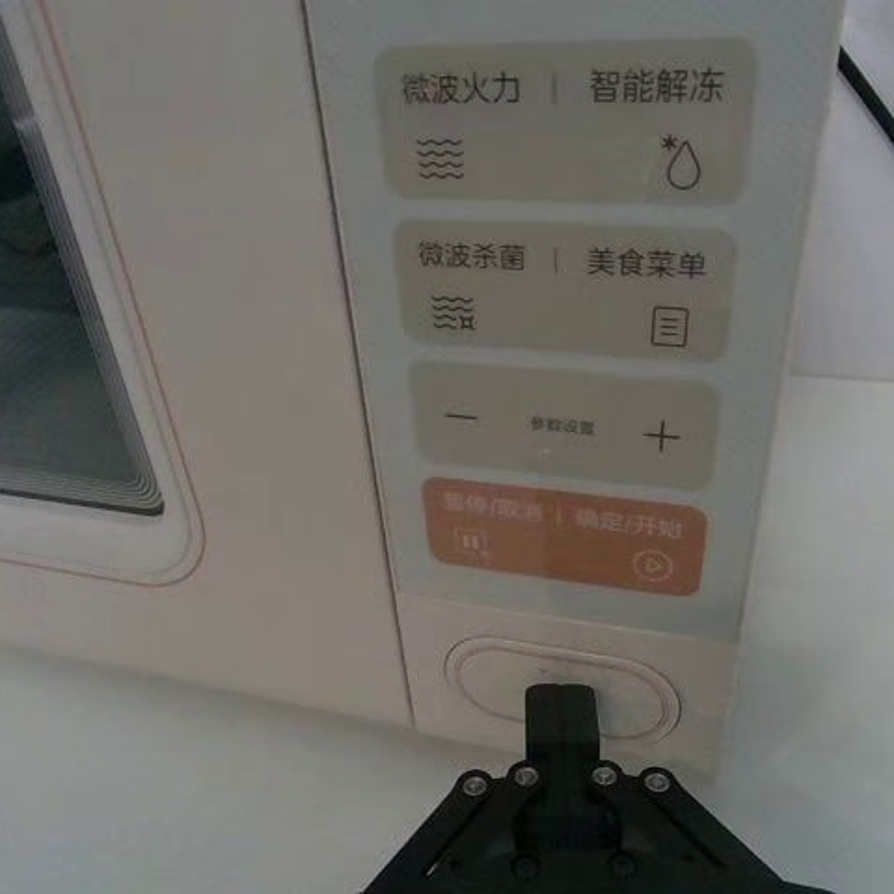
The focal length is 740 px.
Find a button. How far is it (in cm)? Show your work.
Position in the image: (546, 423)
Edge pixels: (416, 414), (713, 437)
Size in the image = √((713 − 416)² + (437 − 414)²) = 298 px
Physical size ≈ 5.8 cm
Distance = focal length × physical size / size in the image = 740 × 5.8 / 298 = 14.4 cm
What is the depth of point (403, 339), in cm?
14.0
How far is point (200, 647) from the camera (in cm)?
20.9
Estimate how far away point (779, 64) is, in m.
0.102
